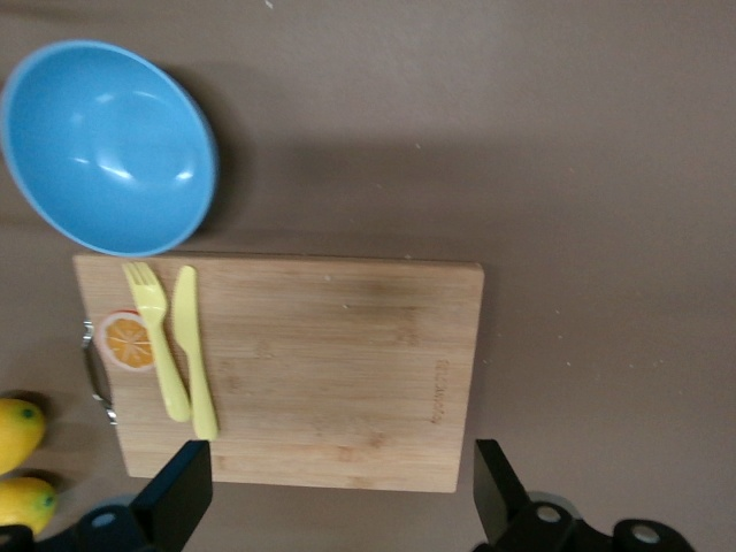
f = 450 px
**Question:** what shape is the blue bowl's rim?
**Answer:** The rim is round.

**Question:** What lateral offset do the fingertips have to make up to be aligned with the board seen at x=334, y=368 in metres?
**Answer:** left: 0.02

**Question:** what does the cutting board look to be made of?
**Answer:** Light-colored wood or bamboo

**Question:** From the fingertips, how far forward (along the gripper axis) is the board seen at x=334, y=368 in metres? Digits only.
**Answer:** 0.22

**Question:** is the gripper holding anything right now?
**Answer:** No, the black jaws are open with nothing held between them.

